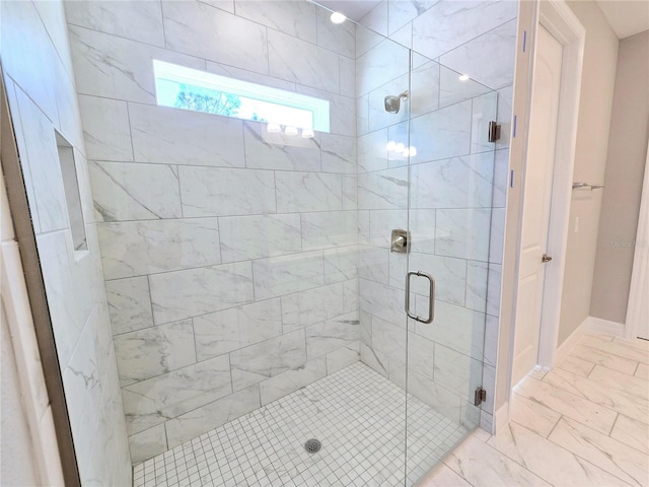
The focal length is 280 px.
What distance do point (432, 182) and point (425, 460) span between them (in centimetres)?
150

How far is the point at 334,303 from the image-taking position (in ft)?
7.02

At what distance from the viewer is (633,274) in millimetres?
2385

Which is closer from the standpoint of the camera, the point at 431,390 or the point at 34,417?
the point at 34,417

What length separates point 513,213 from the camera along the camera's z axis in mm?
1390

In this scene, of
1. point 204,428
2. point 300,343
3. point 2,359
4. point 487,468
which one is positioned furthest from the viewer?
point 300,343

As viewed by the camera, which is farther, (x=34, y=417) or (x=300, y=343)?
(x=300, y=343)

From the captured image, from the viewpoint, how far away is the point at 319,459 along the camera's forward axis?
1470mm

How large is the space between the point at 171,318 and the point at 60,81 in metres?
1.10

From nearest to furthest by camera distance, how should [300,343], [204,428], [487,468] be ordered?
[487,468], [204,428], [300,343]

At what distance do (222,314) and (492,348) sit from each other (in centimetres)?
152

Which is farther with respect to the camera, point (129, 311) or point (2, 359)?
point (129, 311)

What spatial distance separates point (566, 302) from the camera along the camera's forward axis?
7.20 ft

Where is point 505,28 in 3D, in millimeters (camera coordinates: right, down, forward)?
(830, -983, 1261)

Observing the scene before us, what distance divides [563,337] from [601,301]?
798 mm

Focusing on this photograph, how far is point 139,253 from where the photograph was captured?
1370 millimetres

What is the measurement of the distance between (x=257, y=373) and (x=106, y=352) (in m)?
0.90

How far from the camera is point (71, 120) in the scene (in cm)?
101

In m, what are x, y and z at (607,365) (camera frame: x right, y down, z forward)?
(2.20, 0.95, 2.14)

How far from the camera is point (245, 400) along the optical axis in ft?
5.77

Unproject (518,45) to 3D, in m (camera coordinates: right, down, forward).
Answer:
(0.88, -0.90, 1.25)

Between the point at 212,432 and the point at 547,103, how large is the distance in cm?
293

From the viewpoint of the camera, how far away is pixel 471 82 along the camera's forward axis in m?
1.41
